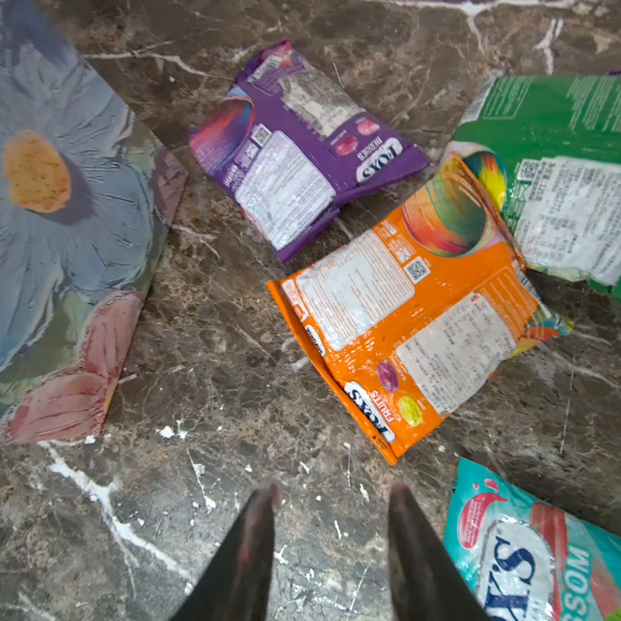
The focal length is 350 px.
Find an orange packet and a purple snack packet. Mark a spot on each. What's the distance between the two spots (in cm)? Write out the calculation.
Orange packet: at (408, 313), depth ≈ 20.8 cm
Purple snack packet: at (294, 149), depth ≈ 24.4 cm
Offset across the image ≈ 12.9 cm
Depth offset = 24.4 - 20.8 = 3.6 cm
Distance = sqrt(offset across the image^2 + depth offset^2) = sqrt(12.9^2 + 3.6^2) = 13.4 cm
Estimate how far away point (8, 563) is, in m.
0.252
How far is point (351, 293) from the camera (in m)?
0.217
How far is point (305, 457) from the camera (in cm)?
23.5
